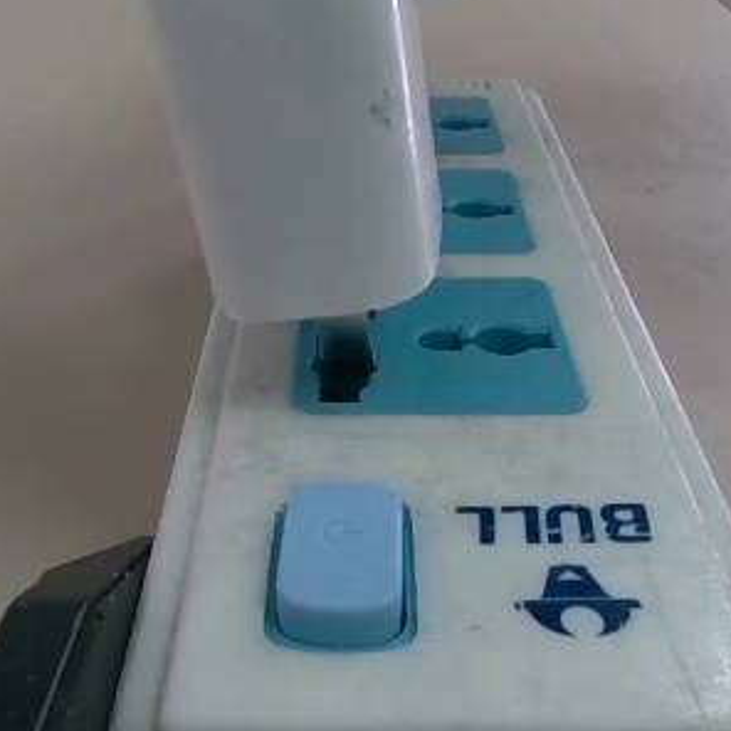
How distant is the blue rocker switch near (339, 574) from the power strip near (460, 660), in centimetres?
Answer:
1.2 centimetres
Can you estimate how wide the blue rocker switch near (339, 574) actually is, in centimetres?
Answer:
1.1 centimetres
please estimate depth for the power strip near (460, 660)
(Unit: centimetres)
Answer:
8.0 centimetres
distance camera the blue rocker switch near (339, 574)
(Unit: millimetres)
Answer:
83 millimetres
